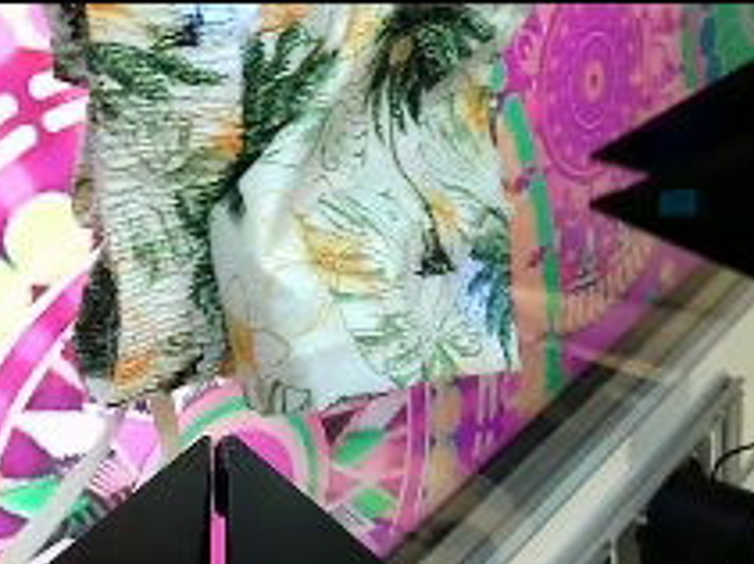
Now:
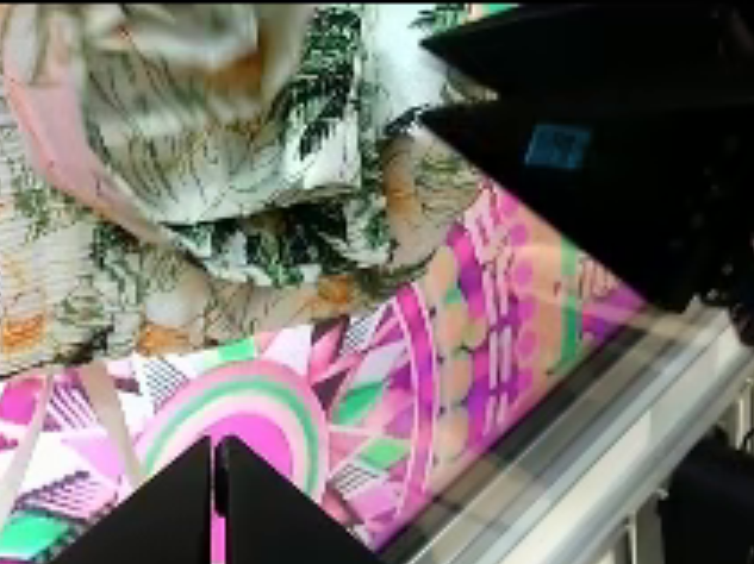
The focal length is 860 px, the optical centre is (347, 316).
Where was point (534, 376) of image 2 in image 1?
[517, 413]
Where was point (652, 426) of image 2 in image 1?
[630, 454]
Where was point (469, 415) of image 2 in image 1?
[458, 448]
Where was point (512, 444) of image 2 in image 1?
[495, 473]
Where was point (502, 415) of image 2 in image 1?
[487, 450]
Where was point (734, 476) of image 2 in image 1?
[707, 503]
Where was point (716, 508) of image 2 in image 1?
[691, 534]
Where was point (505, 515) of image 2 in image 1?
[489, 542]
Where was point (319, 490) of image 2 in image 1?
hidden
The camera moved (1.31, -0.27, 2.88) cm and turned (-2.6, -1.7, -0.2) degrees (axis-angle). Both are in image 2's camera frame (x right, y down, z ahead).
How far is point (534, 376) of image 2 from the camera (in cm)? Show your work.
In image 1: (517, 413)
Lens distortion: small
With the camera's turn undone = (517, 413) rotated by (2.6, 1.7, 0.2) degrees = (543, 375)
Disparity in x = 543 - 534 = 9 px, too small to triangulate
Estimated depth ≈ 59.8 cm
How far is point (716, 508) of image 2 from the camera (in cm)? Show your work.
In image 1: (691, 534)
Lens distortion: small
With the camera's turn undone = (691, 534) rotated by (2.6, 1.7, 0.2) degrees = (716, 497)
Disparity in y = 497 - 508 = -11 px
Pixels from centre = 497 - 316 = 181 px
Depth = (focal length · move down - pixels from centre · move ahead) / disparity = (860 · (-0.27) - 181 · 2.88) / (-11) = (-232.2 - 521.28) / (-11) = -753.48 / (-11) = 68.5 cm
